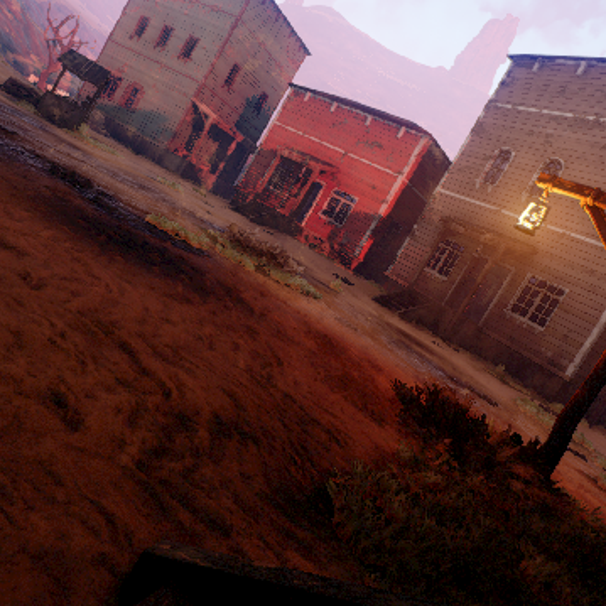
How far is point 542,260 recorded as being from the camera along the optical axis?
18887 mm

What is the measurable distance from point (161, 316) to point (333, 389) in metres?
1.82

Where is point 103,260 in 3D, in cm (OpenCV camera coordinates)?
(-180, -39, 467)

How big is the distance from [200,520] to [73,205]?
196 inches

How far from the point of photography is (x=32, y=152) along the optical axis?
316 inches

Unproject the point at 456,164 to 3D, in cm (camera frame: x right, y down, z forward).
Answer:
(615, -578, 2246)

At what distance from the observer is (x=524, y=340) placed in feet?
61.0

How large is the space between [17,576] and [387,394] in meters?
5.17

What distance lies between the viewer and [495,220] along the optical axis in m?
20.5

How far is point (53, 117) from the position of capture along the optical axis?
16000 mm

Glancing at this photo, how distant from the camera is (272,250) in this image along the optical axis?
1047 centimetres

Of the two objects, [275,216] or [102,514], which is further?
[275,216]

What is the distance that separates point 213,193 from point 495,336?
56.1 ft

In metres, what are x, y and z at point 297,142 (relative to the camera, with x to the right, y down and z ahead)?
(-0.34, -8.17, 26.59)

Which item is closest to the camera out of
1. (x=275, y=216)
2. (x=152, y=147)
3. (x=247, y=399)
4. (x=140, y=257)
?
(x=247, y=399)

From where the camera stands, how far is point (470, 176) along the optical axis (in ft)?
71.6

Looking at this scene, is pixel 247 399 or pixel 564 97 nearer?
pixel 247 399

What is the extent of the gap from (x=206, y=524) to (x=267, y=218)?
22119mm

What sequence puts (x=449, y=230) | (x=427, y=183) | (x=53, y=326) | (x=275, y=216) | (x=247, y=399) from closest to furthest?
(x=53, y=326) → (x=247, y=399) → (x=449, y=230) → (x=275, y=216) → (x=427, y=183)

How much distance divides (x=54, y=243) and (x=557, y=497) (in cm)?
451

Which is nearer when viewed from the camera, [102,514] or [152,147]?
[102,514]

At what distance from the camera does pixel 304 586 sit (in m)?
1.45

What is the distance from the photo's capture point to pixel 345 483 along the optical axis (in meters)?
3.27
